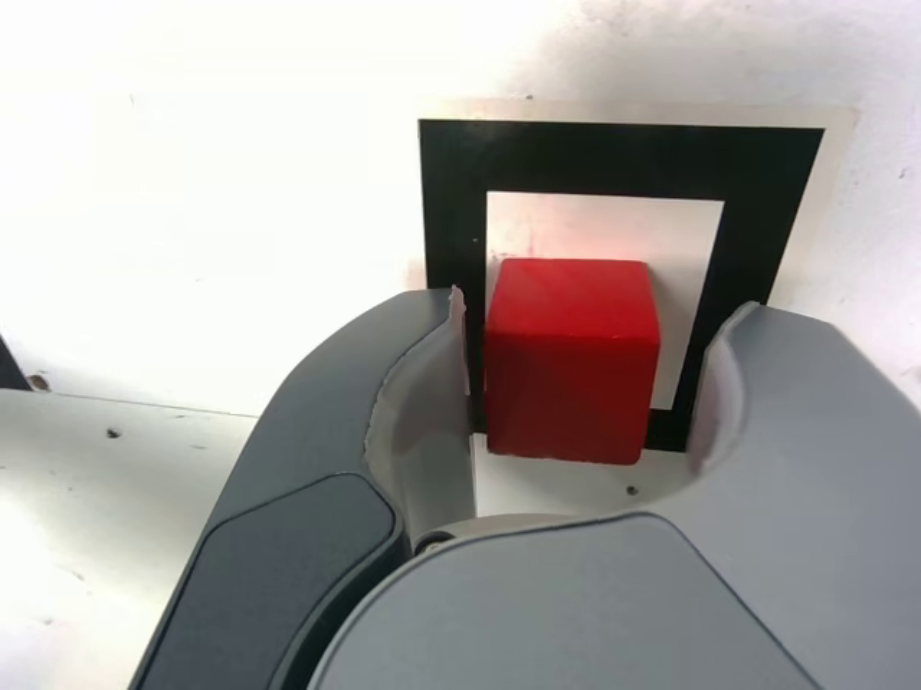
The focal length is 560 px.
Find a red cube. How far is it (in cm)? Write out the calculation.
Location: (570, 322)
Endpoints: (486, 358), (656, 363)
Size in pixels = sqrt((656 - 486)^2 + (363 - 358)^2) = 170 px
Physical size: about 3.8 cm
Distance = focal length * physical size / size in pixels = 560 * 3.8 / 170 = 12.5 cm
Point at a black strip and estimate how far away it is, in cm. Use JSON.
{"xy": [753, 168], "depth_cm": 13.8}
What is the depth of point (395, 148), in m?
0.150
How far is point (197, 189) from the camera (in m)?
0.166
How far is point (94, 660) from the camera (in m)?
0.375
